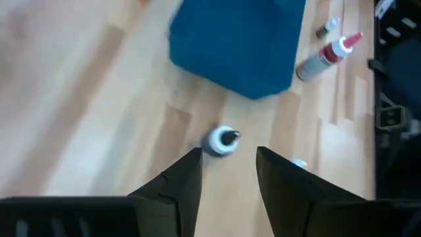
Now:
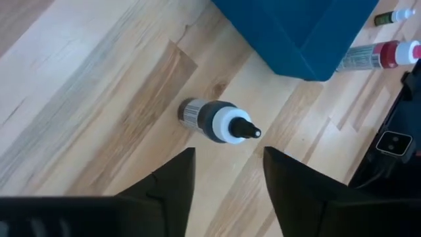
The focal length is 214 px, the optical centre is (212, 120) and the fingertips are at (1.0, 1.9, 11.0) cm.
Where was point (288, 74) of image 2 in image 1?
[261, 95]
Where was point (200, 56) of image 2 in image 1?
[192, 108]
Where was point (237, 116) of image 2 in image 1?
[226, 131]
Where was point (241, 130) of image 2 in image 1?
[230, 138]
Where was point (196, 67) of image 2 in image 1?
[191, 116]
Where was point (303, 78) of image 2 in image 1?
[272, 93]
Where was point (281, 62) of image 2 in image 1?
[252, 89]
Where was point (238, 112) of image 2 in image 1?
[225, 129]
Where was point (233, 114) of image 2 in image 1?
[222, 131]
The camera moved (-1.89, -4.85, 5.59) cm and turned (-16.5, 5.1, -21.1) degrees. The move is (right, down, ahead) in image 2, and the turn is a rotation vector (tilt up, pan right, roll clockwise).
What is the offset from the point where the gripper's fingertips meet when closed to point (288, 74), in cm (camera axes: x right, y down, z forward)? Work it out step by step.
Same point in image 1: (261, 95)
Lens distortion: small
Corrected for the turn = (261, 95) rotated by (16.5, -5.1, 21.1) degrees = (262, 49)
Shift in x = 262 - 288 = -26 px
Pixels from centre = 262 - 212 = 50 px
Depth = (focal length * move right - pixels from centre * move ahead) / shift = (214 * (-1.89) - 50 * 5.59) / (-26) = (-404.46 - 279.5) / (-26) = -683.96 / (-26) = 26.3 cm
Right of the camera ≈ 9.5 cm
Down from the camera ≈ -5.8 cm
From the fingertips = (right, down, depth) - fingertips = (9.5, -5.8, 26.3) - (1.0, 1.9, 11.0) = (8.5, -7.7, 15.3) cm
Would closing now pinch that exact spot? no
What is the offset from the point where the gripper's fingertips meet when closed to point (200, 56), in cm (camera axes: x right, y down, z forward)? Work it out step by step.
Same point in image 1: (192, 108)
Lens distortion: small
Corrected for the turn = (192, 108) rotated by (16.5, -5.1, 21.1) degrees = (189, 33)
Shift in y = 33 - 56 = -23 px
Pixels from centre = 33 - 120 = -87 px
Depth = (focal length * move down - pixels from centre * move ahead) / shift = (214 * (-4.85) - (-87) * 5.59) / (-23) = (-1037.9 - (-486.33)) / (-23) = -551.57 / (-23) = 24.0 cm
Right of the camera ≈ -1.2 cm
Down from the camera ≈ -7.2 cm
From the fingertips = (right, down, depth) - fingertips = (-1.2, -7.2, 24.0) - (1.0, 1.9, 11.0) = (-2.2, -9.1, 13.0) cm
Would closing now pinch that exact spot? no
